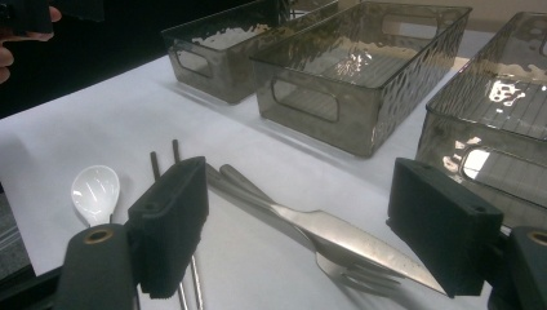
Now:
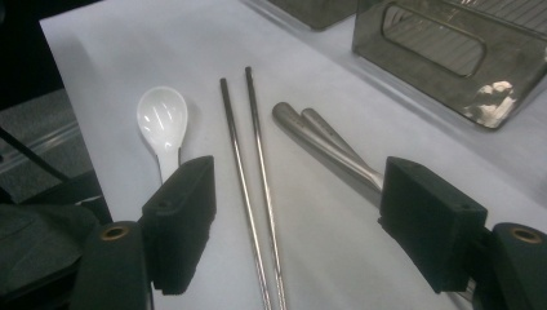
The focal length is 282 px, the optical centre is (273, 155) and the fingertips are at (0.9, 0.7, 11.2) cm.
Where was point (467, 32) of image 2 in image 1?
[324, 91]
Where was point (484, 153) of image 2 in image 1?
[363, 175]
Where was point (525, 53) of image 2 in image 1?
[361, 99]
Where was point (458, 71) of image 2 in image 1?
[330, 118]
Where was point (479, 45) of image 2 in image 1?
[333, 99]
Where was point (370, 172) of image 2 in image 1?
[276, 206]
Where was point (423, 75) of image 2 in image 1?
[312, 125]
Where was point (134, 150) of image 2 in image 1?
[68, 225]
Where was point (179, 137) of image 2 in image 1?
[112, 205]
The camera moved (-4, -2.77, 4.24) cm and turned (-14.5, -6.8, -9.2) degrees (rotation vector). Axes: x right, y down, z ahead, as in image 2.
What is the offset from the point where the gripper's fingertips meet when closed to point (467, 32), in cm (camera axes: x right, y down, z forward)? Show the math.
Same point in image 1: (324, 91)
Lens distortion: small
With the camera's turn undone = (324, 91) rotated by (14.5, 6.8, 9.2) degrees = (383, 20)
Disparity in x = 383 - 467 = -84 px
Pixels from centre = 383 - 273 = 110 px
Depth = (focal length * move right - pixels from centre * move ahead) / disparity = (282 * (-4) - 110 * 4.24) / (-84) = (-1128 - 466.4) / (-84) = -1594.4 / (-84) = 19.0 cm
Right of the camera: about 13.3 cm
Down from the camera: about -8.3 cm
Offset = (right, down, depth) - fingertips = (13.3, -8.3, 19.0) - (0.9, 0.7, 11.2) = (12.4, -9.0, 7.8) cm
If I closed now, would that point be between the fingertips? no
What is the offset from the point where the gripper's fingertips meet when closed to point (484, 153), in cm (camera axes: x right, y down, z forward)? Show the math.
Same point in image 1: (363, 175)
Lens distortion: small
With the camera's turn undone = (363, 175) rotated by (14.5, 6.8, 9.2) degrees = (404, 120)
Disparity in x = 404 - 484 = -80 px
Pixels from centre = 404 - 273 = 131 px
Depth = (focal length * move right - pixels from centre * move ahead) / disparity = (282 * (-4) - 131 * 4.24) / (-80) = (-1128 - 555.44) / (-80) = -1683.44 / (-80) = 21.0 cm
Right of the camera: about 15.9 cm
Down from the camera: about -0.1 cm
Offset = (right, down, depth) - fingertips = (15.9, -0.1, 21.0) - (0.9, 0.7, 11.2) = (15.0, -0.8, 9.8) cm
If I closed now, would that point be between the fingertips? no
